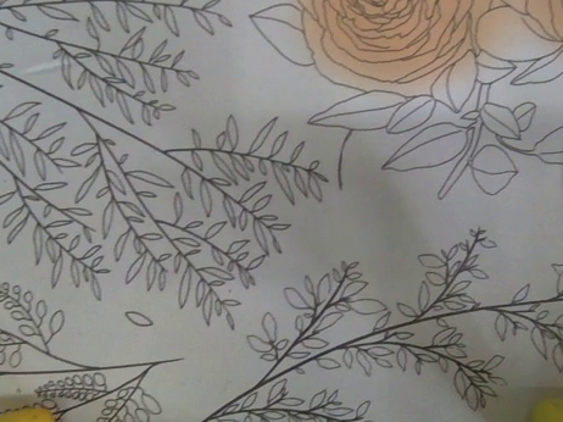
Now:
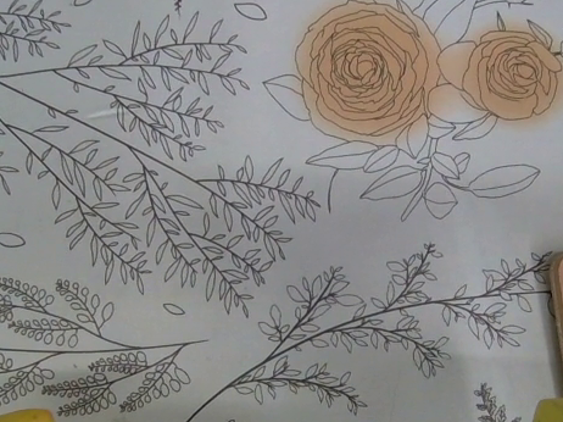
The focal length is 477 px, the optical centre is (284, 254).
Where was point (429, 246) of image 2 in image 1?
[477, 233]
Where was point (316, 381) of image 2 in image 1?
[323, 412]
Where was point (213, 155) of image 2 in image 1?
[186, 116]
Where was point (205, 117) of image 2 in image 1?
[174, 66]
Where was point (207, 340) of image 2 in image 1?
[182, 359]
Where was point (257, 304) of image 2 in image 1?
[246, 312]
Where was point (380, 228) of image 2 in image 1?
[410, 209]
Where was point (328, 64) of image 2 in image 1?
out of view
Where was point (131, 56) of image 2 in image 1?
out of view
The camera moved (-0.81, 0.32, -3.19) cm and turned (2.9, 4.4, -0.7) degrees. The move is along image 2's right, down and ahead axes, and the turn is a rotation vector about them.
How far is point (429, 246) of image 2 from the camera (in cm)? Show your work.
Match in image 1: (477, 233)
Lens distortion: small
With the camera's turn undone = (477, 233) rotated by (-2.9, -4.4, 0.7) degrees = (436, 259)
Parallax in y = 259 - 246 = 13 px
Pixels from centre = 259 - 254 = 5 px
Depth = (focal length * move down - pixels from centre * move ahead) / parallax = (477 * 0.32 - 5 * (-3.19)) / 13 = (152.64 - (-15.95)) / 13 = 168.59 / 13 = 13.0 cm
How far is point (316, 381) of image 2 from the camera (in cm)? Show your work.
Match in image 1: (323, 412)
Lens distortion: small
With the camera's turn undone = (323, 412) rotated by (-2.9, -4.4, 0.7) degrees = (285, 439)
Parallax in y = 439 - 381 = 58 px
Pixels from centre = 439 - 254 = 185 px
Depth = (focal length * move down - pixels from centre * move ahead) / parallax = (477 * 0.32 - 185 * (-3.19)) / 58 = (152.64 - (-590.15)) / 58 = 742.79 / 58 = 12.8 cm
